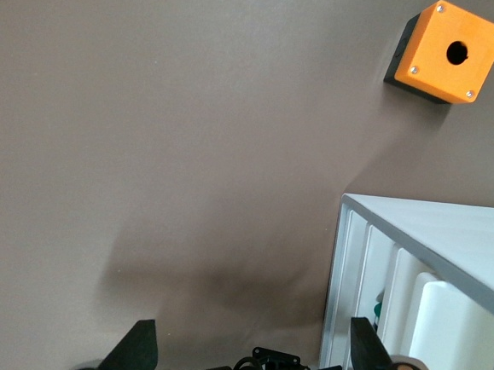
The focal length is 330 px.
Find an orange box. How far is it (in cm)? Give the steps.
Position in the image: (448, 49)
Edges: (402, 35), (487, 74)
Apparent size = √((487 − 402)² + (74 − 35)²) = 94 px
True size ≈ 9.4 cm
Distance from the camera = focal length × true size ÷ apparent size = 330 × 9.4 ÷ 94 = 33.0 cm
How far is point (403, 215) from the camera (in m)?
0.31
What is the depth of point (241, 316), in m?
0.44
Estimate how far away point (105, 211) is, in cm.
39.6
